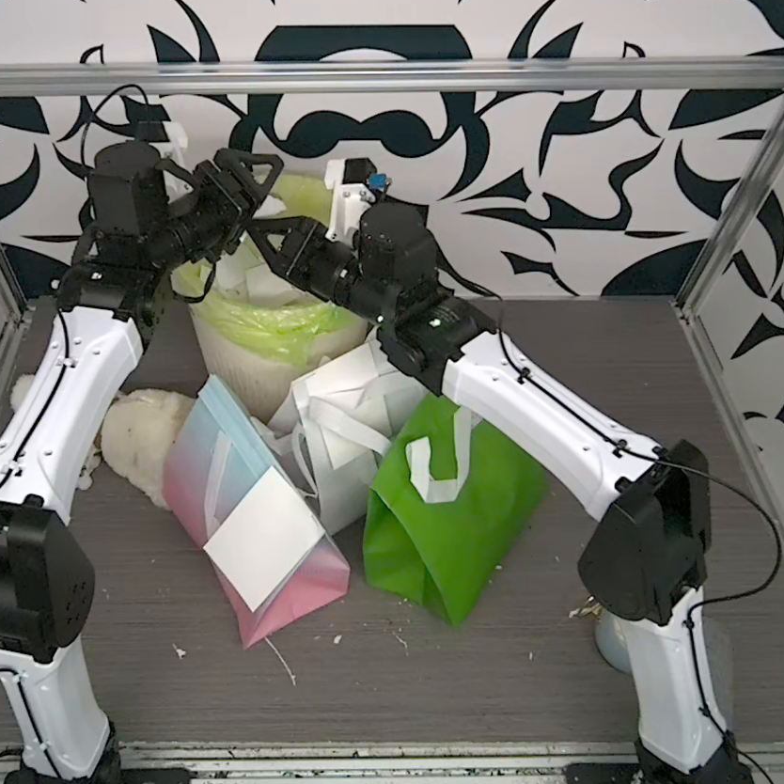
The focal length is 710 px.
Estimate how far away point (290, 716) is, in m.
0.82
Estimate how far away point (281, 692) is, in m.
0.84
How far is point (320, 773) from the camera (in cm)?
78.3
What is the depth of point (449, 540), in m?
0.81
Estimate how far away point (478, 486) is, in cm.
84.1
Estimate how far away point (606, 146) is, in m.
1.06
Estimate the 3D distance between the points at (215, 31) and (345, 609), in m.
0.76
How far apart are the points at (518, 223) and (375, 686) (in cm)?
75.8
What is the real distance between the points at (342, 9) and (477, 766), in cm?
92.3
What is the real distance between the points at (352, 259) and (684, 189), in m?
0.71
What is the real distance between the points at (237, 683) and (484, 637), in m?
0.30
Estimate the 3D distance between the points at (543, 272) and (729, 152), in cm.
32.5
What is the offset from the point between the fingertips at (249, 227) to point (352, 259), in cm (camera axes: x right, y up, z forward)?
10.8, -4.8, -7.6
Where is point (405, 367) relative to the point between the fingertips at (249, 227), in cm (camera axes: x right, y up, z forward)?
15.5, -15.4, -12.7
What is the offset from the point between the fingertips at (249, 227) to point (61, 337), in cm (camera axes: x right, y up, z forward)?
-12.8, -13.0, -20.8
